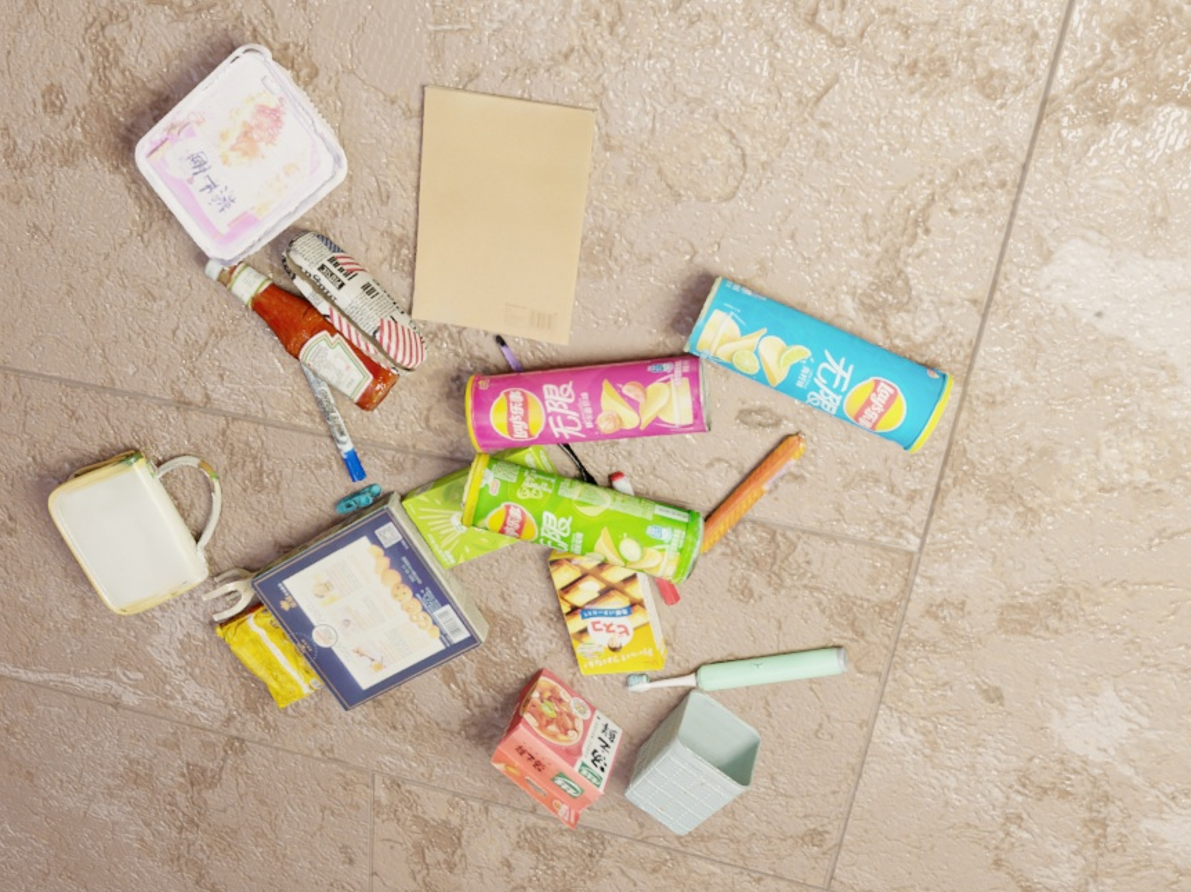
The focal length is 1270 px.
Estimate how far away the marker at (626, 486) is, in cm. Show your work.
Opposite edges: (614, 472), (673, 605)
Real size across the view ≈ 14.0 cm
Size in the image = √((673 − 614)² + (605 − 472)²) = 145 px
Distance = focal length × real size ÷ size in the image = 1270 × 14.0 ÷ 145 = 122.6 cm
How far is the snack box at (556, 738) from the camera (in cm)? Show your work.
Opposite edges: (513, 710), (606, 785)
Real size across the view ≈ 12.2 cm
Size in the image = √((606 − 513)² + (785 − 710)²) = 119 px
Distance = focal length × real size ÷ size in the image = 1270 × 12.2 ÷ 119 = 130.2 cm
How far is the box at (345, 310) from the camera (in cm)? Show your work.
Opposite edges: (292, 239), (419, 365)
Real size across the view ≈ 16.4 cm
Size in the image = √((419 − 292)² + (365 − 239)²) = 179 px
Distance = focal length × real size ÷ size in the image = 1270 × 16.4 ÷ 179 = 116.4 cm
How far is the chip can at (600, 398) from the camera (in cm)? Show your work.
Opposite edges: (463, 417), (703, 393)
Real size across the view ≈ 21.4 cm
Size in the image = √((703 − 463)² + (417 − 393)²) = 241 px
Distance = focal length × real size ÷ size in the image = 1270 × 21.4 ÷ 241 = 112.8 cm
